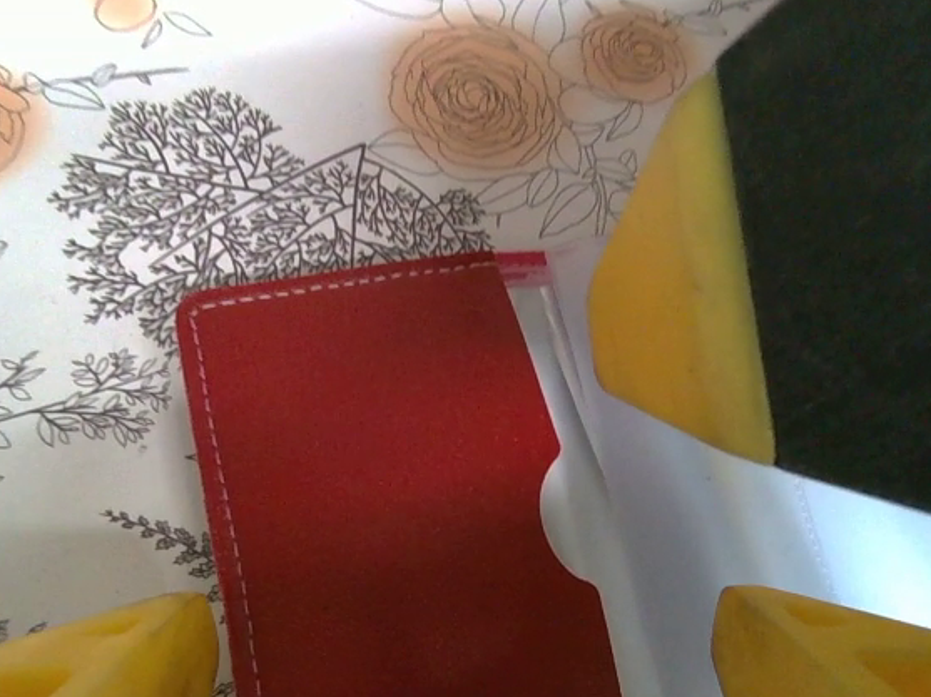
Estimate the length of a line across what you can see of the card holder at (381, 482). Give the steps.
True span: about 5.5 cm
Edges: (218, 568), (538, 517)
Span in the image = sqrt((538 - 218)^2 + (568 - 517)^2) = 324 px
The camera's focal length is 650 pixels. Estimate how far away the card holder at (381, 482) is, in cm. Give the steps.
Distance = focal length * true span / span in the image = 650 * 5.5 / 324 = 11.0 cm
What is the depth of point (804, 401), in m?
0.052
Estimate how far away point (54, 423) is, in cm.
11.4
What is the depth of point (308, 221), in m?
0.131
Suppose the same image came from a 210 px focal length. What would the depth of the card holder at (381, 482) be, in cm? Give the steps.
Distance = focal length * true span / span in the image = 210 * 5.5 / 324 = 3.6 cm
